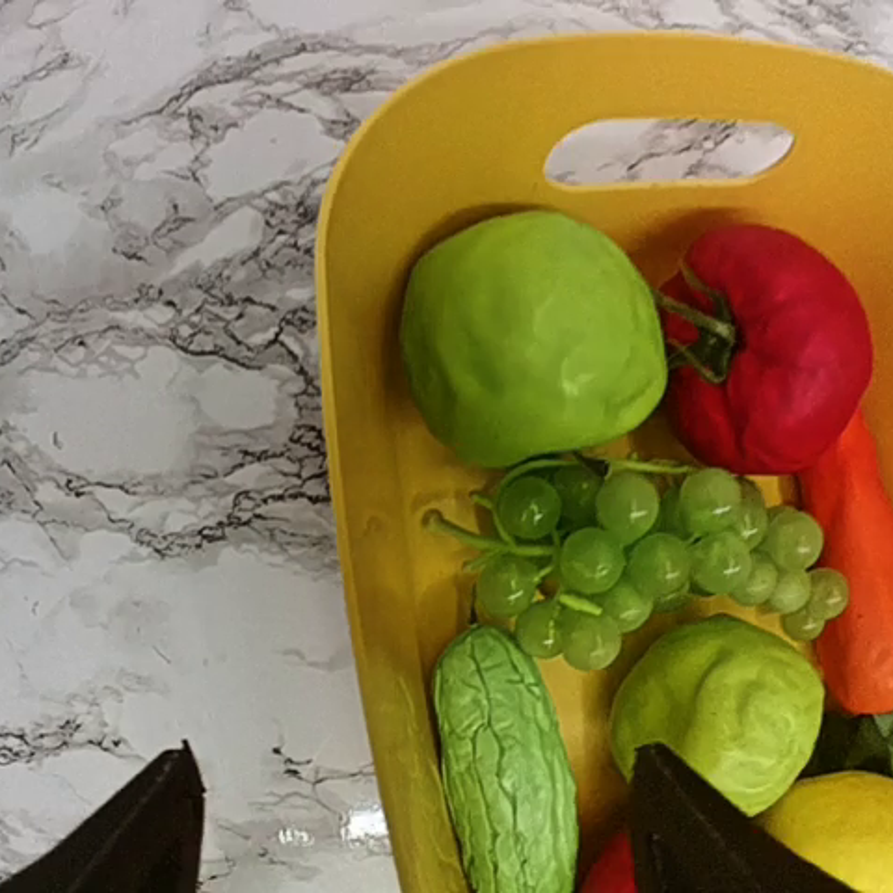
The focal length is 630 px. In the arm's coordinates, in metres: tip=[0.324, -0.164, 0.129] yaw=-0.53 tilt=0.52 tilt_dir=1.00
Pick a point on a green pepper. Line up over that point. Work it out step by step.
Green pepper: at (531, 335)
Going straight down, the gripper lands at: (409, 682)
Offset right in the picture ≈ 0.031 m
Offset up in the picture ≈ 0.086 m
Picture right, in the arm's axes = (cos(yaw), sin(yaw)) = (cos(-0.53), sin(-0.53)) = (0.863, -0.506)
Picture up, in the arm's axes = (-sin(yaw), cos(yaw)) = (0.506, 0.863)
Move = offset right × picture right + offset up × picture up = 0.031 × (0.863, -0.506) + 0.086 × (0.506, 0.863) = (0.070, 0.059) m
Target = tip + move = (0.324, -0.164) + (0.070, 0.059) = (0.394, -0.105) m
Distance to move = √(0.070² + 0.059²) = 0.092 m
Lined up before the move (within 0.02 m)? 0.092 ≥ 0.02, so no
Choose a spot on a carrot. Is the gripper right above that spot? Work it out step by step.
Carrot: at (871, 596)
Going straight down, the gripper lands at: (409, 682)
Offset right in the picture ≈ 0.166 m
Offset up in the picture ≈ 0.008 m
Picture right, in the arm's axes = (cos(yaw), sin(yaw)) = (cos(-0.53), sin(-0.53)) = (0.863, -0.506)
Picture up, in the arm's axes = (-sin(yaw), cos(yaw)) = (0.506, 0.863)
Move = offset right × picture right + offset up × picture up = 0.166 × (0.863, -0.506) + 0.008 × (0.506, 0.863) = (0.147, -0.077) m
Target = tip + move = (0.324, -0.164) + (0.147, -0.077) = (0.471, -0.241) m
Distance to move = √(0.147² + (-0.077)²) = 0.166 m
Lined up (within 0.02 m)? 0.166 ≥ 0.02, so no
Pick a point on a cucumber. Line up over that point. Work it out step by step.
Cucumber: at (505, 763)
Going straight down, the gripper lands at: (409, 682)
Offset right in the picture ≈ 0.028 m
Offset up in the picture ≈ -0.031 m
Picture right, in the arm's axes = (cos(yaw), sin(yaw)) = (cos(-0.53), sin(-0.53)) = (0.863, -0.506)
Picture up, in the arm's axes = (-sin(yaw), cos(yaw)) = (0.506, 0.863)
Move = offset right × picture right + offset up × picture up = 0.028 × (0.863, -0.506) + (-0.031) × (0.506, 0.863) = (0.008, -0.041) m
Target = tip + move = (0.324, -0.164) + (0.008, -0.041) = (0.332, -0.205) m
Distance to move = √(0.008² + (-0.041)²) = 0.042 m
Lined up before the move (within 0.02 m)? 0.042 ≥ 0.02, so no
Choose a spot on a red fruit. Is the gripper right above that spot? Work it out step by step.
Red fruit: at (769, 350)
Going straight down, the gripper lands at: (409, 682)
Offset right in the picture ≈ 0.104 m
Offset up in the picture ≈ 0.087 m
Picture right, in the arm's axes = (cos(yaw), sin(yaw)) = (cos(-0.53), sin(-0.53)) = (0.863, -0.506)
Picture up, in the arm's axes = (-sin(yaw), cos(yaw)) = (0.506, 0.863)
Move = offset right × picture right + offset up × picture up = 0.104 × (0.863, -0.506) + 0.087 × (0.506, 0.863) = (0.134, 0.022) m
Target = tip + move = (0.324, -0.164) + (0.134, 0.022) = (0.458, -0.142) m
Distance to move = √(0.134² + 0.022²) = 0.136 m
Lined up (within 0.02 m)? 0.136 ≥ 0.02, so no
